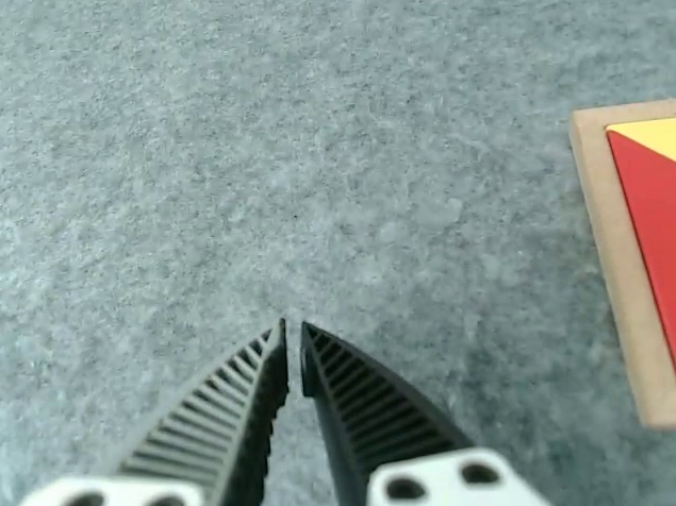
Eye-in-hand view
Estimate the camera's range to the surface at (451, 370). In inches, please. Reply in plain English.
The camera is separated from the surface at (451, 370) by 6.0 inches.
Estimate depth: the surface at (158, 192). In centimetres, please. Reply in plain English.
The range from the camera to the surface at (158, 192) is 18.6 centimetres.
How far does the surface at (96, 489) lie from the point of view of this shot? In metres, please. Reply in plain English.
The surface at (96, 489) appears at a camera distance of 0.071 metres.
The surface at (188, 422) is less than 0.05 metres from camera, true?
Nope.
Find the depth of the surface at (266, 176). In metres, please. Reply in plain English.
The surface at (266, 176) is at a depth of 0.183 metres.
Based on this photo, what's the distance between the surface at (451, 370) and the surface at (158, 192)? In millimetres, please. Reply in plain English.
In the real scene, the surface at (451, 370) and the surface at (158, 192) are separated by 126 millimetres, point to point.
